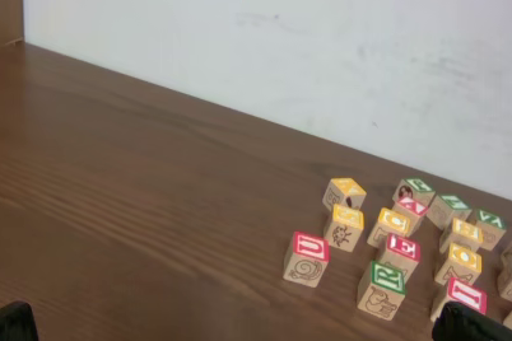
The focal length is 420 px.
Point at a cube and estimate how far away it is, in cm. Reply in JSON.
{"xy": [380, 289], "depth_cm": 32.2}
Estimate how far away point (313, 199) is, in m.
0.465
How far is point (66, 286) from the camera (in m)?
0.293
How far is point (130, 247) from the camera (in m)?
0.339
